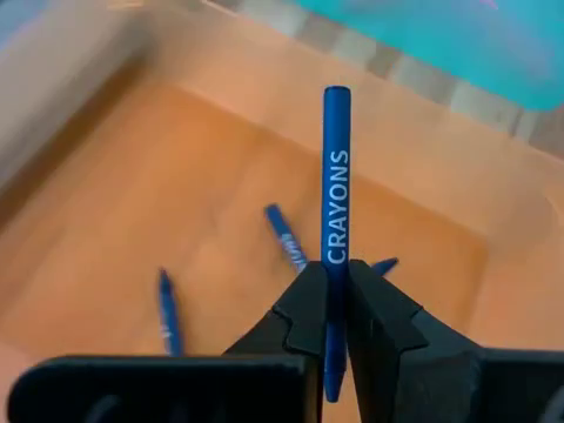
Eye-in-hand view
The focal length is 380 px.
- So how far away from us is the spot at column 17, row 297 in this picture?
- 19.4 cm
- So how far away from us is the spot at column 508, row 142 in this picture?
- 16.2 cm
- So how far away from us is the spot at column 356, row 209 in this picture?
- 21.5 cm
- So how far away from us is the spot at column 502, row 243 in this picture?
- 20.6 cm
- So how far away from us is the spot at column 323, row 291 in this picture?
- 8.3 cm
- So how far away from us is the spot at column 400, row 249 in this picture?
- 20.6 cm
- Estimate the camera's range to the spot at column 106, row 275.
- 19.9 cm
